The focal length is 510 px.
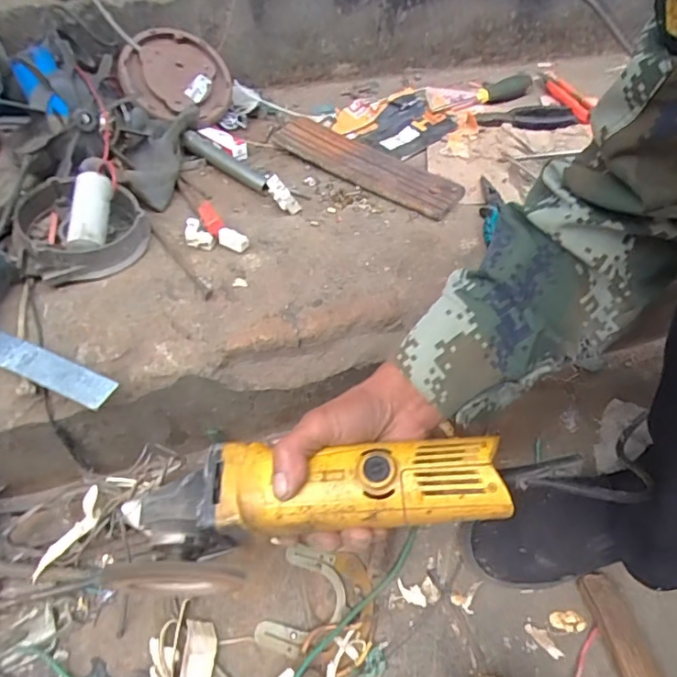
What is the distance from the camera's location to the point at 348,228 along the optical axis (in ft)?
2.023

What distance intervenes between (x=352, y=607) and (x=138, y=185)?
510 mm

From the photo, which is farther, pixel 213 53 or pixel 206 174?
pixel 213 53

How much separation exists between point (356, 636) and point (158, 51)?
76.2 cm

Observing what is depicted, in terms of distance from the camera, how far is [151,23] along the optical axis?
2.412 feet

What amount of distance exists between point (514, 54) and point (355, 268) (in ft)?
2.085

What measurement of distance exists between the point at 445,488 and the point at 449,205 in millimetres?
401

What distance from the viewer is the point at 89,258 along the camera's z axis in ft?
1.716

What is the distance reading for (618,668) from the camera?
452 millimetres

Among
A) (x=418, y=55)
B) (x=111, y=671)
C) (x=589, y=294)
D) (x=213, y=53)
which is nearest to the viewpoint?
(x=589, y=294)

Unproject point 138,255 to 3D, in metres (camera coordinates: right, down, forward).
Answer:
(-0.215, -0.089, 0.553)

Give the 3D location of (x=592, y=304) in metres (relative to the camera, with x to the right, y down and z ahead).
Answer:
(0.187, -0.025, 0.380)

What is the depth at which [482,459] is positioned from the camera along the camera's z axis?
0.343m

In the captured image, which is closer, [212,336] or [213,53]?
[212,336]

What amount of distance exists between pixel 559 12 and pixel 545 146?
0.360 metres

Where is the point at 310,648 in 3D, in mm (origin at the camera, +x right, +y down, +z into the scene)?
(-25, 274, 455)

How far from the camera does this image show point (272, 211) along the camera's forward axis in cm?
63.2

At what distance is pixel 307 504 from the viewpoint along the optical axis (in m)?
0.349

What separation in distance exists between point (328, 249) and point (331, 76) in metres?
0.445

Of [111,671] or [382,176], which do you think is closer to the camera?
[111,671]

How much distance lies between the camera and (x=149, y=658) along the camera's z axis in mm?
452

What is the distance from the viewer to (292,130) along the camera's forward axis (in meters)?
0.731

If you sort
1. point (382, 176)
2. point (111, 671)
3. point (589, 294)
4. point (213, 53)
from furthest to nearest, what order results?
point (213, 53)
point (382, 176)
point (111, 671)
point (589, 294)
